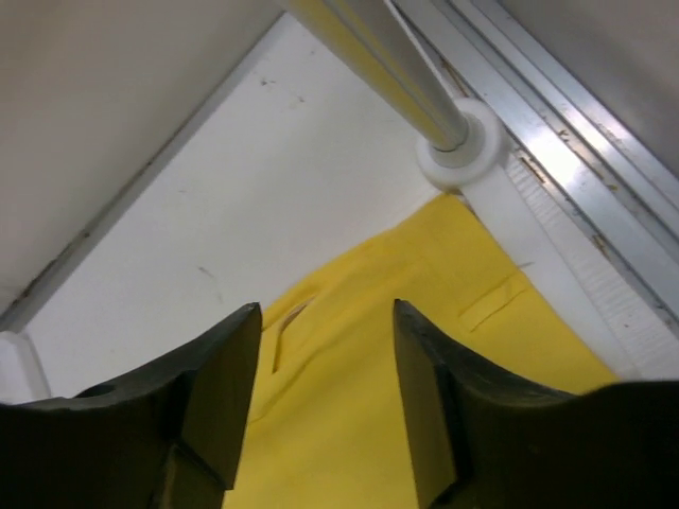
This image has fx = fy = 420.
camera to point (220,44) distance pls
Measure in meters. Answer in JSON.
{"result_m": 0.382}
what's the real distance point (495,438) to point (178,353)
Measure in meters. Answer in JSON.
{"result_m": 0.073}
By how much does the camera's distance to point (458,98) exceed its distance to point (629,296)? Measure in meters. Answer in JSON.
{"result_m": 0.049}
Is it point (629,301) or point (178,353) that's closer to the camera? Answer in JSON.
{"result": "point (178,353)"}
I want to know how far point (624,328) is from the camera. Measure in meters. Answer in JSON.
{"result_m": 0.245}
